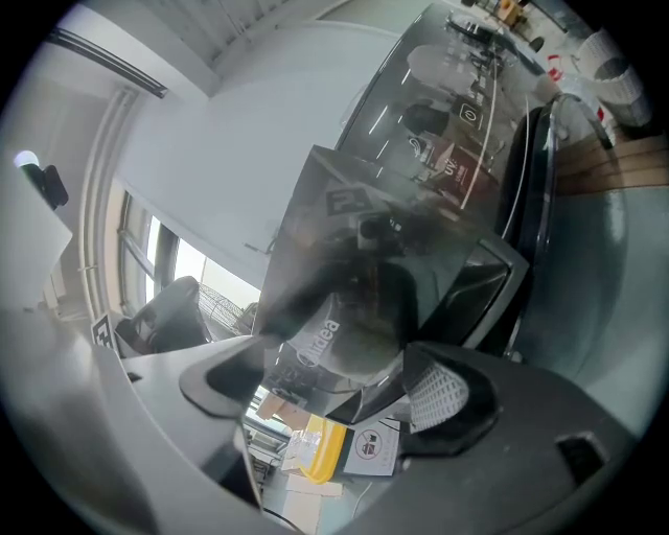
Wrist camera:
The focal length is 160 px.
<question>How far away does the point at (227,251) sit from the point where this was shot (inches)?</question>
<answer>approximately 36.3 inches</answer>
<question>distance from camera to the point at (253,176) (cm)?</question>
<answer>approximately 82.7 centimetres</answer>
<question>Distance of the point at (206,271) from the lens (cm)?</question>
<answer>approximately 133.7 centimetres</answer>
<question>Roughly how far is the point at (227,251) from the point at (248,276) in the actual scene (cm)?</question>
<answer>approximately 22.3 centimetres</answer>
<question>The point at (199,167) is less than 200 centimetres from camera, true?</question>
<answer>yes</answer>
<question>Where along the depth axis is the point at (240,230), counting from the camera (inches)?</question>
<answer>approximately 35.0 inches</answer>
